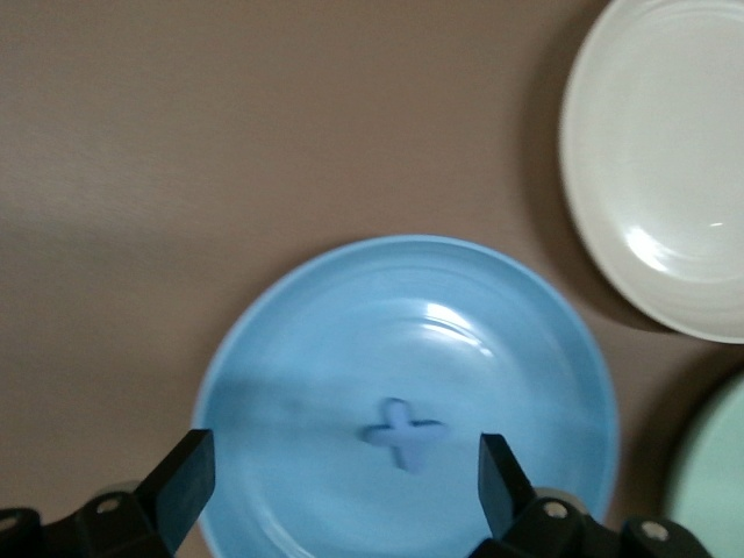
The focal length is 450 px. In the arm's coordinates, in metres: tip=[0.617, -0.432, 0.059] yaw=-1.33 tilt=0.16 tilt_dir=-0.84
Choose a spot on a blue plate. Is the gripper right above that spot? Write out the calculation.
Blue plate: at (352, 392)
Spot straight below the gripper: (338, 410)
Error right in the image ~ 0.008 m
Error up in the image ~ 0.008 m
Image right, in the arm's axes = (cos(yaw), sin(yaw)) = (cos(-1.33), sin(-1.33)) = (0.238, -0.971)
Image up, in the arm's axes = (-sin(yaw), cos(yaw)) = (0.971, 0.238)
Move = error right * image right + error up * image up = 0.008 * (0.238, -0.971) + 0.008 * (0.971, 0.238) = (0.010, -0.006) m
New position = tip + move = (0.617, -0.432) + (0.010, -0.006) = (0.627, -0.438) m
Length of the move = sqrt(0.010**2 + (-0.006)**2) = 0.012 m
Lined up (within 0.02 m)? 0.012 < 0.02, so yes
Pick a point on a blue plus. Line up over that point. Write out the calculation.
Blue plus: at (403, 435)
Spot straight below the gripper: (338, 410)
Error right in the image ~ 0.032 m
Error up in the image ~ -0.013 m
Image right, in the arm's axes = (cos(yaw), sin(yaw)) = (cos(-1.33), sin(-1.33)) = (0.238, -0.971)
Image up, in the arm's axes = (-sin(yaw), cos(yaw)) = (0.971, 0.238)
Move = error right * image right + error up * image up = 0.032 * (0.238, -0.971) + (-0.013) * (0.971, 0.238) = (-0.005, -0.034) m
New position = tip + move = (0.617, -0.432) + (-0.005, -0.034) = (0.612, -0.466) m
Length of the move = sqrt((-0.005)**2 + (-0.034)**2) = 0.034 m
Lined up before the move (within 0.02 m)? 0.034 >= 0.02, so no
